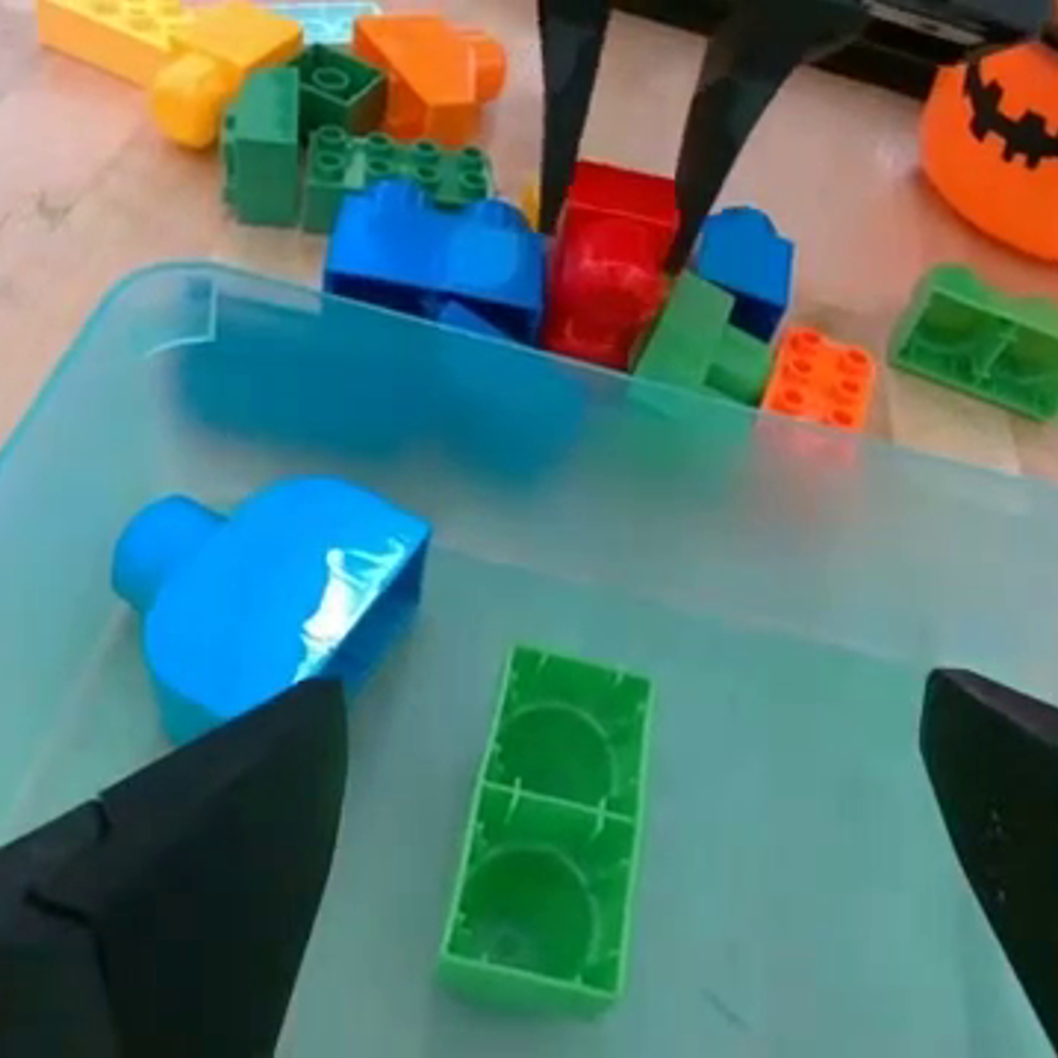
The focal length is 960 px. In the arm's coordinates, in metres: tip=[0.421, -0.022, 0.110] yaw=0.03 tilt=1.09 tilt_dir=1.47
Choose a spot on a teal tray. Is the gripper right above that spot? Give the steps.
Teal tray: at (773, 561)
Spot straight below the gripper: (489, 951)
Error right in the picture ~ 0.082 m
Error up in the picture ~ 0.118 m
Picture right, in the arm's axes = (cos(yaw), sin(yaw)) = (cos(0.03), sin(0.03)) = (1.000, 0.030)
Picture up, in the arm's axes = (-sin(yaw), cos(yaw)) = (-0.030, 1.000)
Move = error right * picture right + error up * picture up = 0.082 * (1.000, 0.030) + 0.118 * (-0.030, 1.000) = (0.078, 0.120) m
New position = tip + move = (0.421, -0.022) + (0.078, 0.120) = (0.499, 0.098) m
Distance to move = sqrt(0.078**2 + 0.120**2) = 0.143 m
Lined up (within 0.02 m)? 0.143 >= 0.02, so no
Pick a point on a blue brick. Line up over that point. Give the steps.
Blue brick: at (747, 251)
Spot straight below the gripper: (489, 951)
Error right in the picture ~ 0.075 m
Error up in the picture ~ 0.221 m
Picture right, in the arm's axes = (cos(yaw), sin(yaw)) = (cos(0.03), sin(0.03)) = (1.000, 0.030)
Picture up, in the arm's axes = (-sin(yaw), cos(yaw)) = (-0.030, 1.000)
Move = error right * picture right + error up * picture up = 0.075 * (1.000, 0.030) + 0.221 * (-0.030, 1.000) = (0.068, 0.223) m
New position = tip + move = (0.421, -0.022) + (0.068, 0.223) = (0.489, 0.201) m
Distance to move = sqrt(0.068**2 + 0.223**2) = 0.233 m
Lined up already (within 0.02 m)? 0.233 >= 0.02, so no
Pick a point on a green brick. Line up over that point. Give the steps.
Green brick: at (982, 340)
Spot straight below the gripper: (489, 951)
Error right in the picture ~ 0.166 m
Error up in the picture ~ 0.214 m
Picture right, in the arm's axes = (cos(yaw), sin(yaw)) = (cos(0.03), sin(0.03)) = (1.000, 0.030)
Picture up, in the arm's axes = (-sin(yaw), cos(yaw)) = (-0.030, 1.000)
Move = error right * picture right + error up * picture up = 0.166 * (1.000, 0.030) + 0.214 * (-0.030, 1.000) = (0.160, 0.219) m
New position = tip + move = (0.421, -0.022) + (0.160, 0.219) = (0.581, 0.197) m
Distance to move = sqrt(0.160**2 + 0.219**2) = 0.271 m
Lined up already (within 0.02 m)? 0.271 >= 0.02, so no
